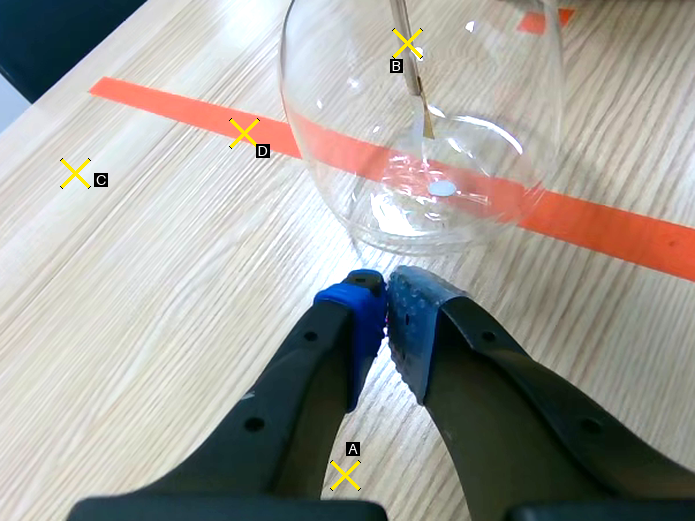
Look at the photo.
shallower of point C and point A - point A
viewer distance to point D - 26.9 cm
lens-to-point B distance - 14.8 cm
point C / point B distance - 26.3 cm
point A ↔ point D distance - 20.0 cm
